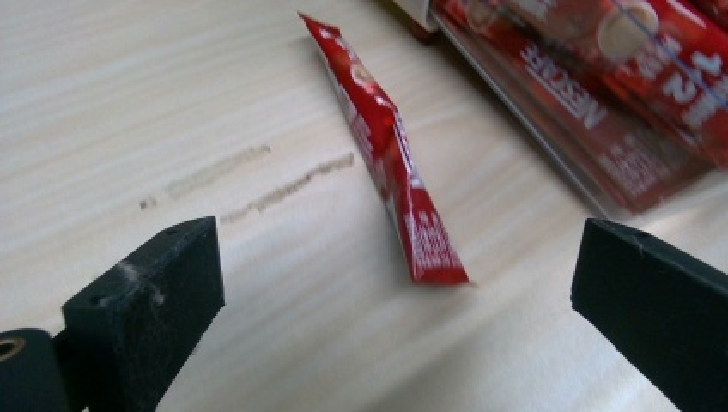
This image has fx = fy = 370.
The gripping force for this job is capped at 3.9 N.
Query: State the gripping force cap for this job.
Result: 3.9 N
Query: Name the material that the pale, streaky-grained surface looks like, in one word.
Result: Wood
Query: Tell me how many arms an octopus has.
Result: An octopus has eight arms.
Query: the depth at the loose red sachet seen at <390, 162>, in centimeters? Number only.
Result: 14.4
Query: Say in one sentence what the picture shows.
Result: Two dark gripper jaws are open on either side of a slim red packet on a pale wooden surface, with more red packets in a container at the top right.
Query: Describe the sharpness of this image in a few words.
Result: Slightly blurry and soft
